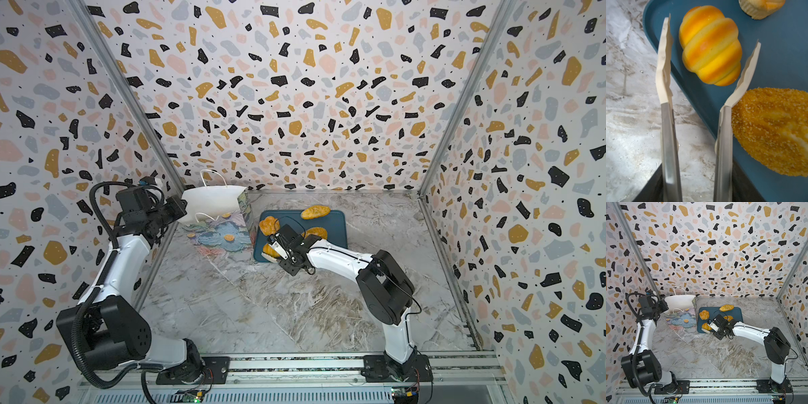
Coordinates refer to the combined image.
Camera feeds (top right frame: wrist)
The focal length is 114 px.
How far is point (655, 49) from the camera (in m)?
0.135
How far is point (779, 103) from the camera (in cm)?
12.0
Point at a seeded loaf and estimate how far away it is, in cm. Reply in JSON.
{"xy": [788, 133], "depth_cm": 11.1}
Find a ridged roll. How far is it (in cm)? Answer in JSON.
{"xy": [711, 45], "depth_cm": 10.7}
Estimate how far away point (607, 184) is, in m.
0.141
